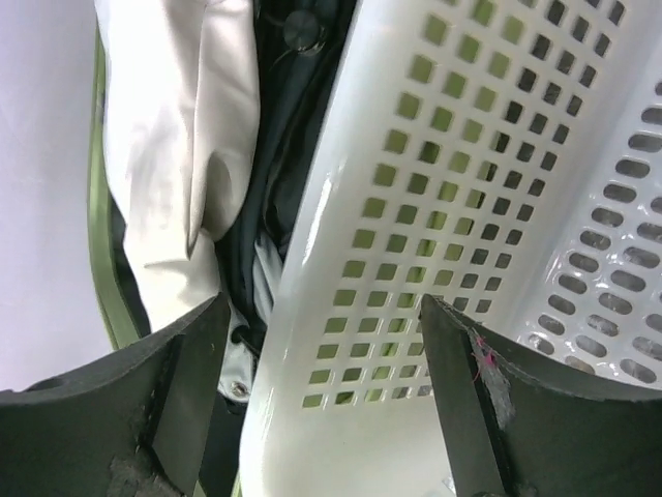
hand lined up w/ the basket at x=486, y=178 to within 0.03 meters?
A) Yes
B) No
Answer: B
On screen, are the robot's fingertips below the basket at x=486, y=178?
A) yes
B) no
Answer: A
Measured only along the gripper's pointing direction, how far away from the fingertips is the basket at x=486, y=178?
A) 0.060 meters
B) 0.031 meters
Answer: B
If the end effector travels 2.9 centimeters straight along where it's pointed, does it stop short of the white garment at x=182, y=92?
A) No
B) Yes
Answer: B
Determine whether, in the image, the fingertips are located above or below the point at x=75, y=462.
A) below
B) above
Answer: B
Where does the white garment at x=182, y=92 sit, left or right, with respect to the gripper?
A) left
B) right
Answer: A
